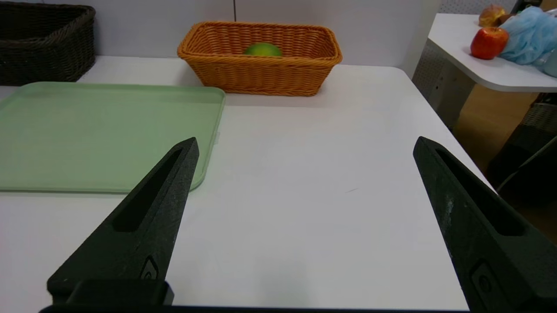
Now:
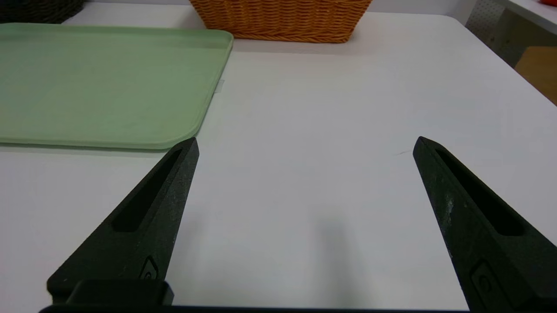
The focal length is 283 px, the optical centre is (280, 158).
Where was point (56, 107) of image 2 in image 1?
[91, 160]
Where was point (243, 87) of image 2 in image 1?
[235, 138]
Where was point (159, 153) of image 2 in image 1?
hidden
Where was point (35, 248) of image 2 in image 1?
hidden
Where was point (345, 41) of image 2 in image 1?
[314, 94]
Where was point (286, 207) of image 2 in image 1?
[272, 234]
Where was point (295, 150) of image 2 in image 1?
[277, 190]
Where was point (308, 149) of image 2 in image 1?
[286, 190]
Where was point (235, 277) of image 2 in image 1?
[239, 283]
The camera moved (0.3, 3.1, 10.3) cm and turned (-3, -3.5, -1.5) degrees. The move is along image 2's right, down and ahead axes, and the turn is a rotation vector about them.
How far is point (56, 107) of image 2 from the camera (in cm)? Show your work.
In image 1: (91, 160)
Lens distortion: small
With the camera's turn undone = (91, 160) rotated by (3, 3.5, 1.5) degrees = (115, 141)
Shift in x = 115 - 56 = 59 px
Pixels from centre = 115 - 280 = -165 px
Depth = (focal length * move right - pixels from centre * move ahead) / shift = (283 * 0.3 - (-165) * 10.3) / 59 = (84.9 - (-1699.5)) / 59 = 1784.4 / 59 = 30.2 cm
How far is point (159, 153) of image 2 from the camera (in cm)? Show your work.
In image 1: hidden, so can't triangulate
Estimated depth ≈ 26.1 cm
